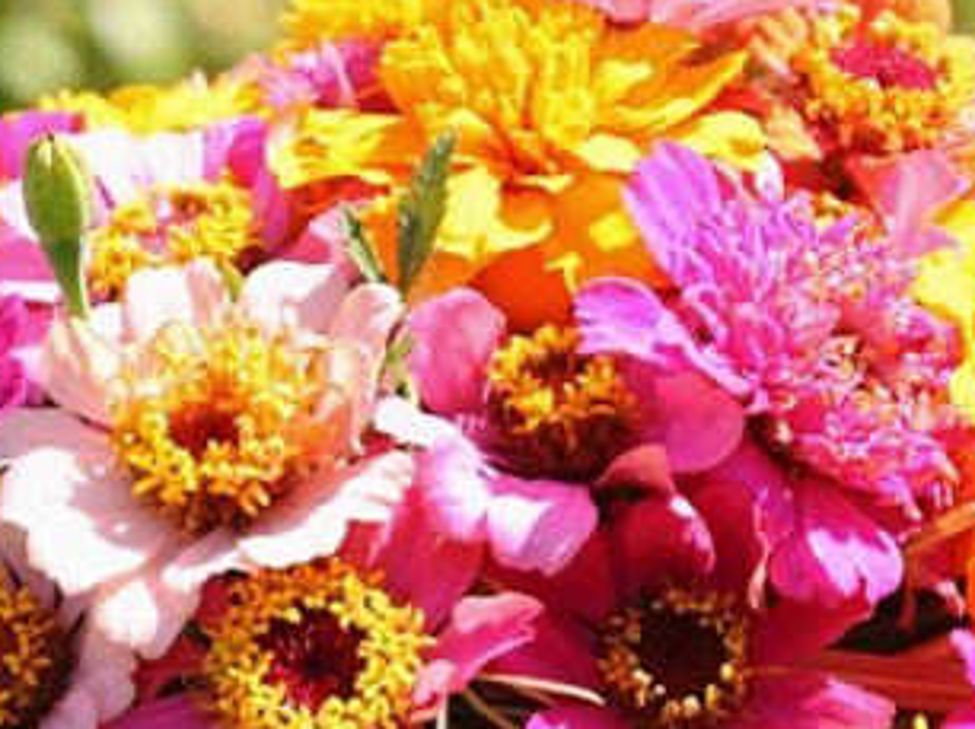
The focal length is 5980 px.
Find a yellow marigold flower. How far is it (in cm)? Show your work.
Position in the image: (527, 135)
Opposite edges: (272, 157), (750, 113)
Apparent span = √((750 - 272)² + (157 - 113)²) = 480 px
Physical span ≈ 7.1 cm
Distance = focal length × physical span / apparent span = 5980 × 7.1 / 480 = 88.5 cm
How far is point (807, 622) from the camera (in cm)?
85.4
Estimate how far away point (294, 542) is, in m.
0.836
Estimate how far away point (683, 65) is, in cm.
91.0
